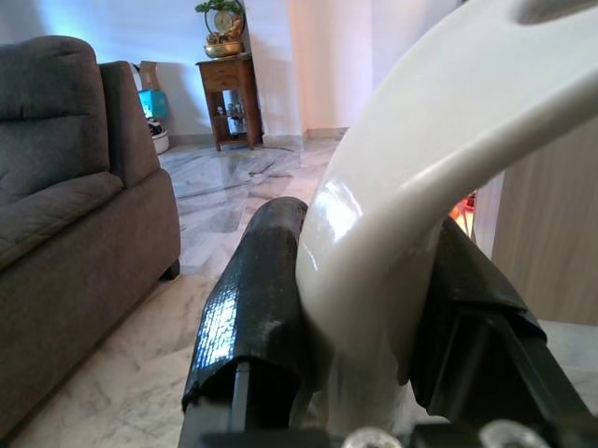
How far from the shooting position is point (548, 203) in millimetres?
930

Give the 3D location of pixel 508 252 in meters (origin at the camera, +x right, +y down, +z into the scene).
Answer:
(0.563, 0.096, 1.019)

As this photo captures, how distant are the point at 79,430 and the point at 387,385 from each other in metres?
1.181

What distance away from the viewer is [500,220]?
985 mm

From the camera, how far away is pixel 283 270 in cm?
6.4

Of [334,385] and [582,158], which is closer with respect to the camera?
[334,385]

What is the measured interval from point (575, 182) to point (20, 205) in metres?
1.337

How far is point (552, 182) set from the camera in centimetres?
90.7

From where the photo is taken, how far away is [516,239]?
0.996 meters

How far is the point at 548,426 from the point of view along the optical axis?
0.060m

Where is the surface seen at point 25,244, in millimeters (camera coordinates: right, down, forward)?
(-621, 63, 867)

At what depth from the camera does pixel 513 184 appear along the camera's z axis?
3.064 ft

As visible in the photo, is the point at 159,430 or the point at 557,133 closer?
the point at 557,133

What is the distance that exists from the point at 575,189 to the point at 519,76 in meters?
1.052

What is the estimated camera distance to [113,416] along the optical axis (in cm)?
99.2

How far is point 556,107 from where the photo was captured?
0.155 feet

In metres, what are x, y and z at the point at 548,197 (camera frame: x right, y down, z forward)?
(0.608, -0.047, 0.924)

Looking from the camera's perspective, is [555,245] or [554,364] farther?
[555,245]

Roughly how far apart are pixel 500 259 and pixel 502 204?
0.541 ft

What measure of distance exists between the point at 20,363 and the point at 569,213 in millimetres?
1341
